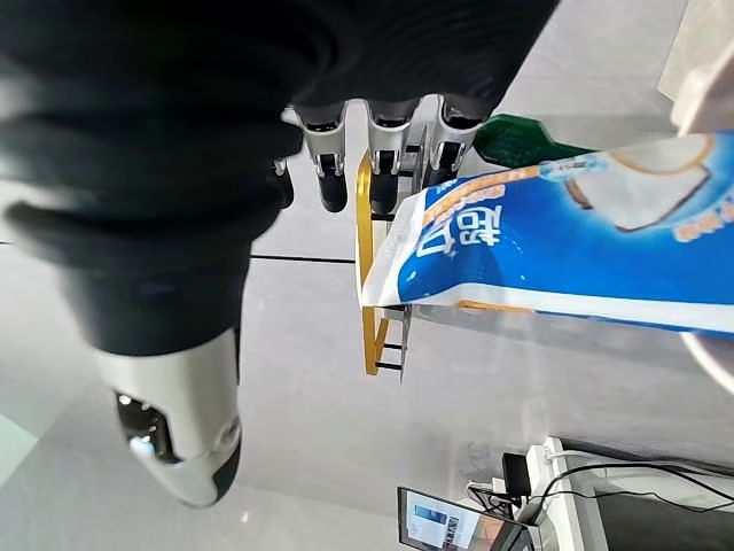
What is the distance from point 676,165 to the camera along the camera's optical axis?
0.098 metres

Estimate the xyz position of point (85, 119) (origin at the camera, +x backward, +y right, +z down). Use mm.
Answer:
(-58, -42, -28)

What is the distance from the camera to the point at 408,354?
2.199 ft

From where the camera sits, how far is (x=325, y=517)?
1216 mm

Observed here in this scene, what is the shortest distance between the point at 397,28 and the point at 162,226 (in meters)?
0.067

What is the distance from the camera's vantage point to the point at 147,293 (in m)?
0.077

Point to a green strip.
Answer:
(521, 139)

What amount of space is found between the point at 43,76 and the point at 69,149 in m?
0.019

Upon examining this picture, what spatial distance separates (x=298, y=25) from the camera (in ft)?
0.240

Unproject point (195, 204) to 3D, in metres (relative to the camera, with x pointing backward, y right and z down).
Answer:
(-0.075, -0.032, -0.019)

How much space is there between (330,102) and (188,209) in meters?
0.065

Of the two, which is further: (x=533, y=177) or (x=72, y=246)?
(x=533, y=177)

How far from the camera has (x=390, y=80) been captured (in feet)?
0.297

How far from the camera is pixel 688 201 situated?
94mm

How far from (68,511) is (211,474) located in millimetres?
1689

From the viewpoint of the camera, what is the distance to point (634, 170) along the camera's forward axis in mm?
105

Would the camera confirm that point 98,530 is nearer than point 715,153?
No

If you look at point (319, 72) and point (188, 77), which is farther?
point (319, 72)
